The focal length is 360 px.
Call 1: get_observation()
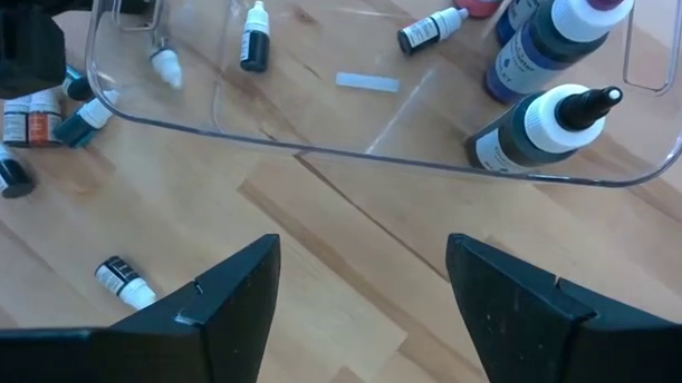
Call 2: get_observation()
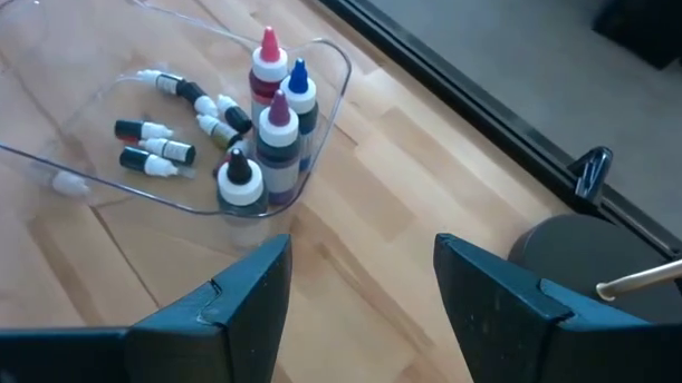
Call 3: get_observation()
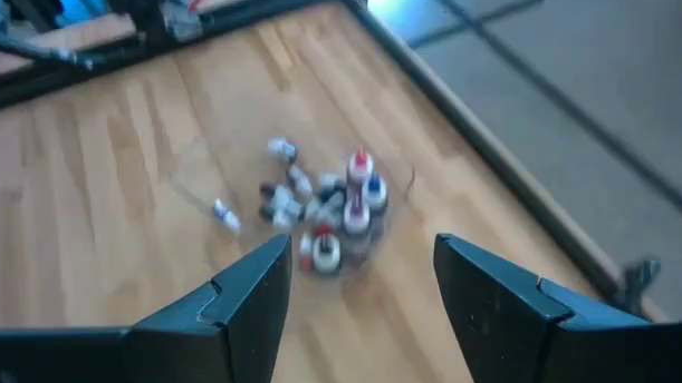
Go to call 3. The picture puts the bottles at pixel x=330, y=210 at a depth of 48.4cm.
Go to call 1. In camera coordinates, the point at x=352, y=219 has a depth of 25.1cm.
